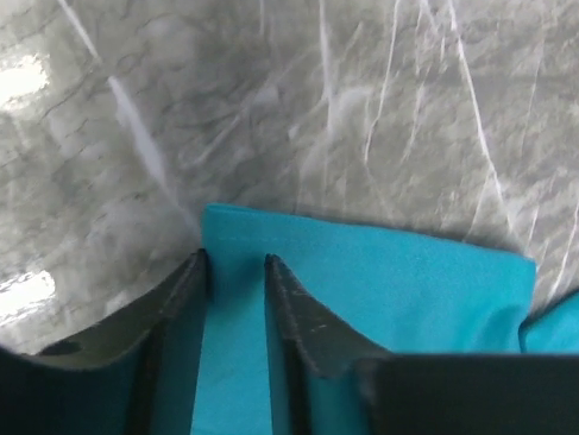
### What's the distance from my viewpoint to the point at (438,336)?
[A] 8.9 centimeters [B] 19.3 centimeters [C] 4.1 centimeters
B

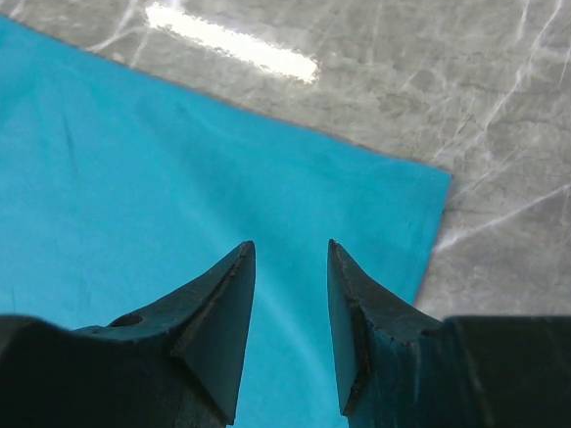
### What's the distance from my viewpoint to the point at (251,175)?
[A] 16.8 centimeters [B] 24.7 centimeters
B

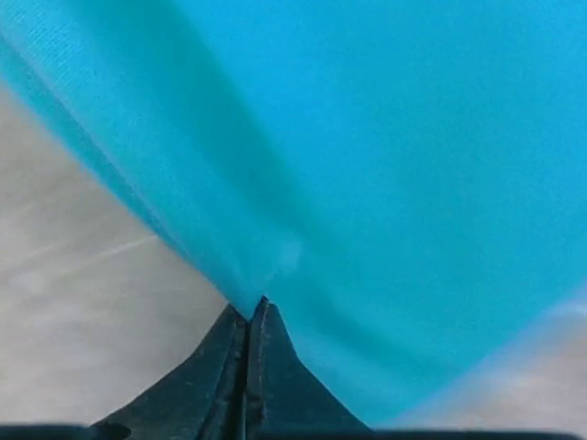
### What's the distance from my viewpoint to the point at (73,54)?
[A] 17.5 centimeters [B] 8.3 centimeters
A

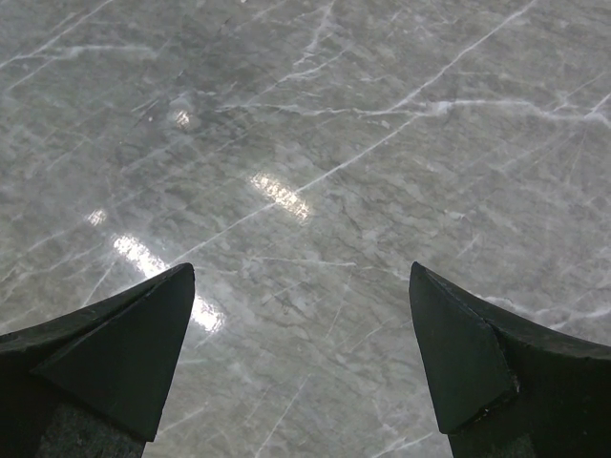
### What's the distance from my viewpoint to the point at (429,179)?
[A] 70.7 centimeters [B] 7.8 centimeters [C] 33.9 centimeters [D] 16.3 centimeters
C

